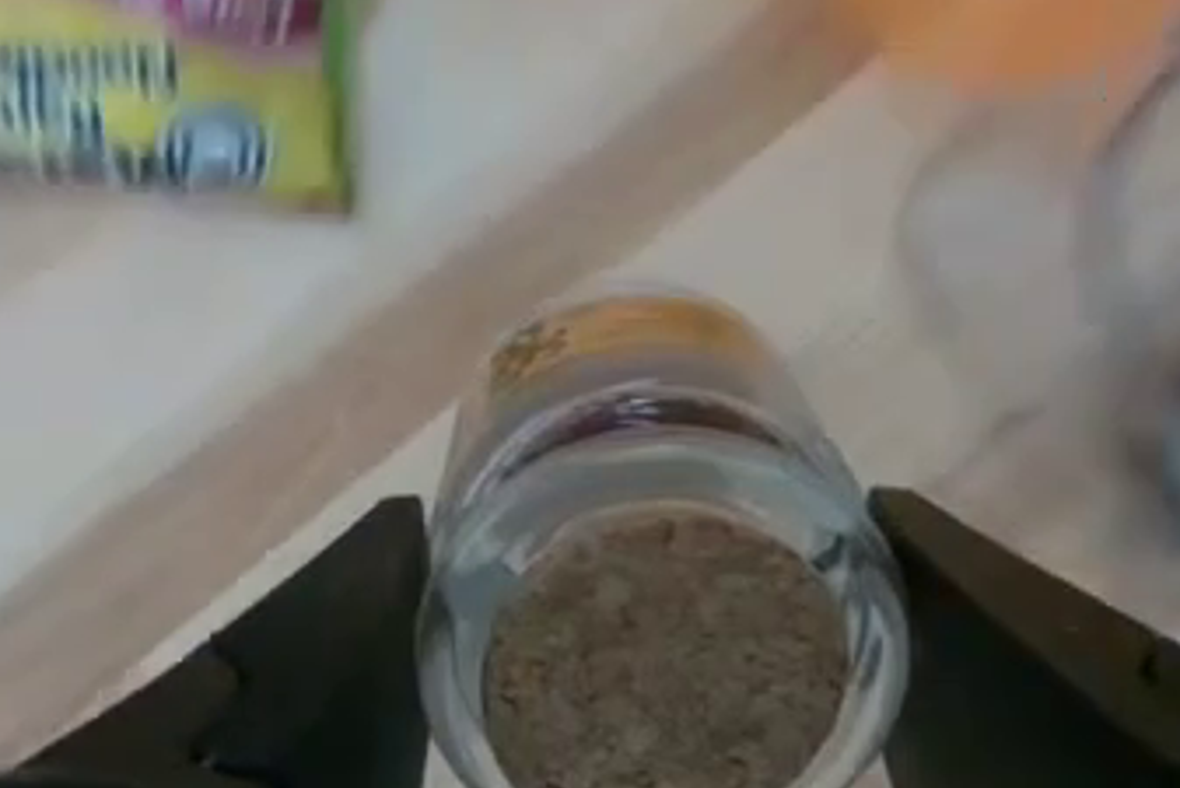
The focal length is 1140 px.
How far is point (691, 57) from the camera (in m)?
0.284
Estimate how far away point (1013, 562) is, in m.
0.088
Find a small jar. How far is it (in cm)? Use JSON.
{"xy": [635, 415], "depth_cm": 9.0}
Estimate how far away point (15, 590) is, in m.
0.278
